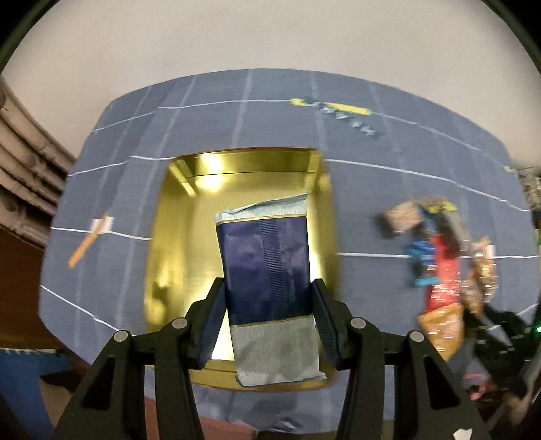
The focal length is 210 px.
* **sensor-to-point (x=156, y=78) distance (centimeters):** 34.8
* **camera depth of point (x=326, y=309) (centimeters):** 9.0
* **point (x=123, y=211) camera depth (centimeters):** 24.4
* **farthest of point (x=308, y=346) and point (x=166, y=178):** point (x=166, y=178)
